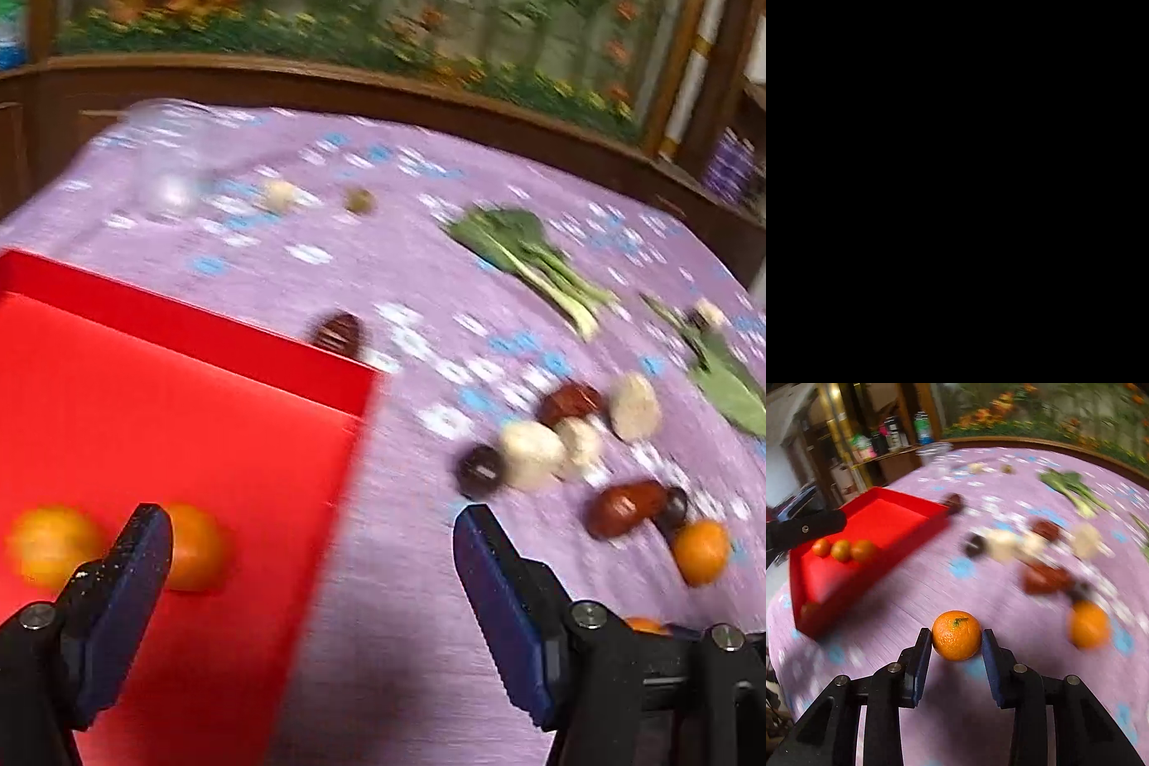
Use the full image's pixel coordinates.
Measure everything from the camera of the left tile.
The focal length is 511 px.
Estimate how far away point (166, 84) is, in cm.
111.2
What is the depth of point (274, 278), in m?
0.34
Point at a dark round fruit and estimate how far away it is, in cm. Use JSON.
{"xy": [479, 472], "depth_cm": 22.5}
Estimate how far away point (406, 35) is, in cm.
110.8
